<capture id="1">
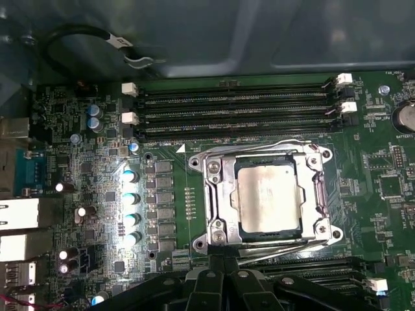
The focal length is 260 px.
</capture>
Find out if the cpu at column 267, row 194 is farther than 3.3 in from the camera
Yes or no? Yes.
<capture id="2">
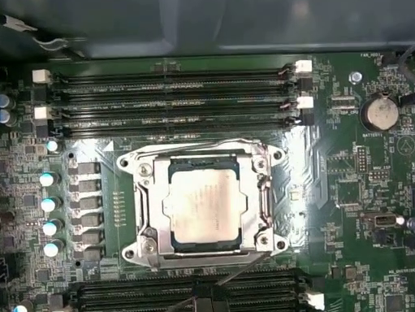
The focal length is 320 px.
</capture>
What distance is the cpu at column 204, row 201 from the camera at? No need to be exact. ~8 in.
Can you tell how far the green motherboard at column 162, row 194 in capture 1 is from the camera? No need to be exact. ~7 in.
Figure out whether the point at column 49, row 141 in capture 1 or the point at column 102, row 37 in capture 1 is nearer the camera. The point at column 102, row 37 in capture 1.
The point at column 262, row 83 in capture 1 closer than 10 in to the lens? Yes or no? Yes.
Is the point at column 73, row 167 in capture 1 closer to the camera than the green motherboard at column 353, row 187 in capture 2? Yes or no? Yes.
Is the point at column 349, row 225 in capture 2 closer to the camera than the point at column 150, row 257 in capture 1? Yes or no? No.
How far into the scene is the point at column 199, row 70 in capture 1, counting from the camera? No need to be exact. ~7 in.
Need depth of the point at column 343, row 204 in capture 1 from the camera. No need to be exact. ~7 in.
